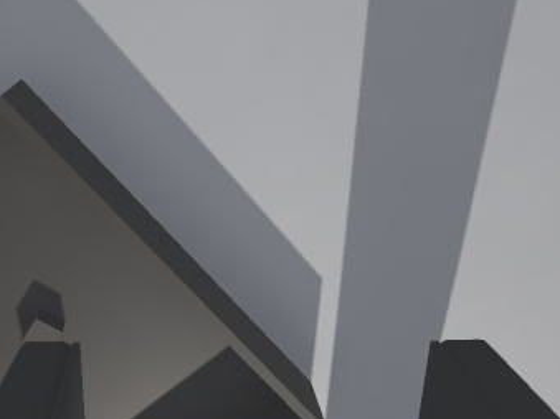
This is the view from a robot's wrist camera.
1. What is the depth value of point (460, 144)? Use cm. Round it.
42 centimeters
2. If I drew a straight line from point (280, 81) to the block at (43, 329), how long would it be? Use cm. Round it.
21 centimeters
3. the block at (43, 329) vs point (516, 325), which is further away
point (516, 325)
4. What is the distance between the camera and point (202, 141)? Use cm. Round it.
40 centimeters
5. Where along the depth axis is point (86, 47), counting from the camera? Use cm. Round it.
37 centimeters
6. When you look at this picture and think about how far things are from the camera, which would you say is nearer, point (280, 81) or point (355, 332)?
point (280, 81)
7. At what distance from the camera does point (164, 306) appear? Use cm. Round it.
43 centimeters
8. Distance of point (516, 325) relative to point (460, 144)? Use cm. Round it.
14 centimeters
